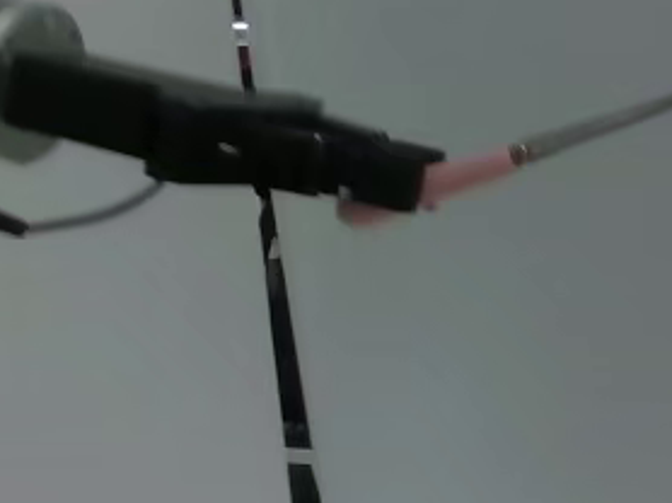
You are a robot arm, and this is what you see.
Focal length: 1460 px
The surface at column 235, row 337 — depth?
40.2 in
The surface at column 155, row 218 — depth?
39.0 in
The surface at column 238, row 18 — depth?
41.2 in
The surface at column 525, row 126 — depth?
33.2 in
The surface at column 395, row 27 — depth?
36.5 in
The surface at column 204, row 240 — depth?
39.9 in
